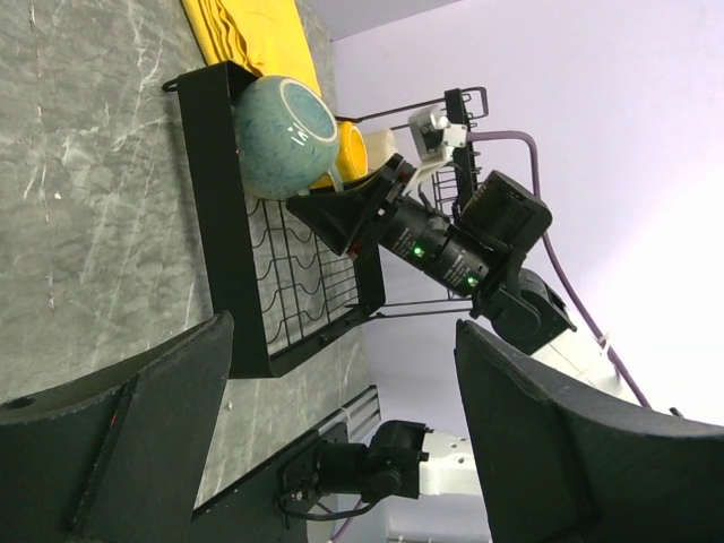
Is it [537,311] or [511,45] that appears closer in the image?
[537,311]

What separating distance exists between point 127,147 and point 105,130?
0.021 metres

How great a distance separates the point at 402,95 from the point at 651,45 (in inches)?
16.73

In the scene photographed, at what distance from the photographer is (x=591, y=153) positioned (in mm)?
756

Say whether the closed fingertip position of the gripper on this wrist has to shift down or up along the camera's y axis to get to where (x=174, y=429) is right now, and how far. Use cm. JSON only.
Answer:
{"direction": "down", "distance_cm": 1.9}

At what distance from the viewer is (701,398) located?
0.705m

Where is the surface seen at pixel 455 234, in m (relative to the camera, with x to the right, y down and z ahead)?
(0.090, -0.037, 0.420)

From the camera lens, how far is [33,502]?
0.205 feet

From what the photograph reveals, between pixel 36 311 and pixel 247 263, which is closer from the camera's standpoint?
pixel 36 311

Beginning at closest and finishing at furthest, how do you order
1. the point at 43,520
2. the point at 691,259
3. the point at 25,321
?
the point at 43,520, the point at 25,321, the point at 691,259

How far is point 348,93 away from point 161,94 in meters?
0.558

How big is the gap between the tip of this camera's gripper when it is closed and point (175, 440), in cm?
6.2

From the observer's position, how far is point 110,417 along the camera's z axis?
0.078 m

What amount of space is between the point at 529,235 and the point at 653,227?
46.6cm

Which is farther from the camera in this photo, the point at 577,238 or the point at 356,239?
the point at 577,238

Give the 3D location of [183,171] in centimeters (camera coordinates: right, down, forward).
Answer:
(-16.7, -9.7, 41.8)

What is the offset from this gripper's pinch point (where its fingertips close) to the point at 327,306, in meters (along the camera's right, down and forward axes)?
(-0.042, 0.029, 0.498)

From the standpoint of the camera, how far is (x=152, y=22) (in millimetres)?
402

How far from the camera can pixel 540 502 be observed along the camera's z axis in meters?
0.079

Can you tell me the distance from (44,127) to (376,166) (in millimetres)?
408

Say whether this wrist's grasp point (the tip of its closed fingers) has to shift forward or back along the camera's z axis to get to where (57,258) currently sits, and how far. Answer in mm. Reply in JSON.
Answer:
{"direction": "forward", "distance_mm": 140}

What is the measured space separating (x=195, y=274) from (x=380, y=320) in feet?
1.656

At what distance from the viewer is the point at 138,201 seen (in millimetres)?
361

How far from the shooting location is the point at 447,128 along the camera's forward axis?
0.381 meters

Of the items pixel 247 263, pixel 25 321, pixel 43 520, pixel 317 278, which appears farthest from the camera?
pixel 317 278

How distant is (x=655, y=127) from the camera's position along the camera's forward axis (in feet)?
2.378

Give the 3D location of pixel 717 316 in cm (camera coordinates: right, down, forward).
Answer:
(56.9, 6.7, 69.7)
